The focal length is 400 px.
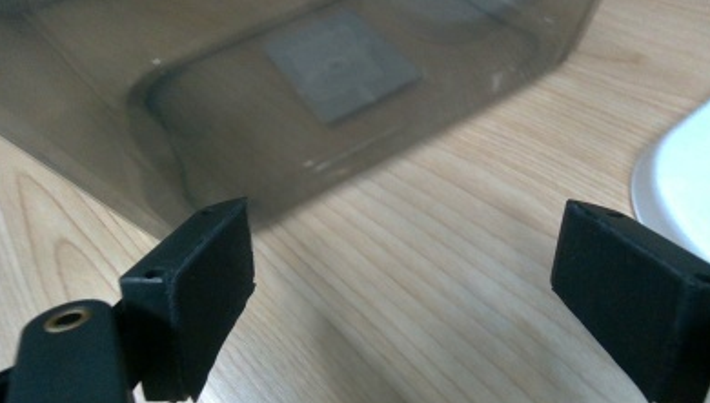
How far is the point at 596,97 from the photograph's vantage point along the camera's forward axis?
16.1cm

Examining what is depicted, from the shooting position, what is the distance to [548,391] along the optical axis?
104 millimetres

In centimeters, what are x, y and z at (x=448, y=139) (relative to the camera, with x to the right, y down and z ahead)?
(3.8, -2.5, 15.8)

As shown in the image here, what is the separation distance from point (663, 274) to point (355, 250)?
0.087m

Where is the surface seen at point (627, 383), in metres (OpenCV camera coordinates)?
(0.073, 0.049, 0.103)

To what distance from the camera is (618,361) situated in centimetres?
7.5

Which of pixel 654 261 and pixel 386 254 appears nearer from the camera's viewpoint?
pixel 654 261

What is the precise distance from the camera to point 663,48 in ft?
0.563

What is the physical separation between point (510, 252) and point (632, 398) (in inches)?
1.94

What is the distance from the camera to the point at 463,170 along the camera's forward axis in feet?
0.487

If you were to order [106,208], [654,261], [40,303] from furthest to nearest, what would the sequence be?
[106,208], [40,303], [654,261]

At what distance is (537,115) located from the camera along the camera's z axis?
0.521 feet

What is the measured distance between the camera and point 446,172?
0.149m

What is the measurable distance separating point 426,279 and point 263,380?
5.8 cm

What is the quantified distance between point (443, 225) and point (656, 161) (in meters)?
0.072

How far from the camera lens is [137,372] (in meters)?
0.065

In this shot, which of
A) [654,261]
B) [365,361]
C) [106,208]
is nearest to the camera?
[654,261]

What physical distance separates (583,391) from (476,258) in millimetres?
46

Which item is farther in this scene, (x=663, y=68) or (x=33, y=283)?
(x=663, y=68)

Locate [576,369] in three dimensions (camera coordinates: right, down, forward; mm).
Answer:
(61, 46, 106)

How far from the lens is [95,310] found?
6.2 centimetres

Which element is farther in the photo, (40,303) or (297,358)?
(40,303)
